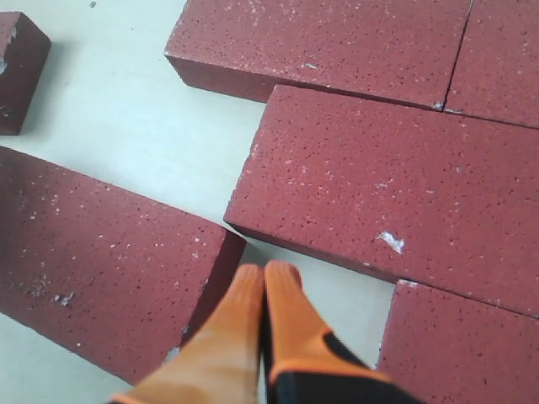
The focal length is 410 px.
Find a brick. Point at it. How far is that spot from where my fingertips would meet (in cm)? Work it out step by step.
Where the fingertips would meet: at (266, 295), depth ≈ 12.0 cm
Brick: at (146, 268), depth ≈ 30.0 cm
Ahead = object depth − fingertip depth = 30.0 − 12.0 = 18.0 cm
Right of the fingertips ≈ -8.7 cm
Down from the fingertips ≈ 2.8 cm
Distance = √(ahead² + right² + down²) = √(18.0² + (-8.7)² + 2.8²) = 20.2 cm
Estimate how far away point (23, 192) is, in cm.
34.3
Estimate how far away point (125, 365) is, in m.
0.279
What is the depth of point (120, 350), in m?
0.283
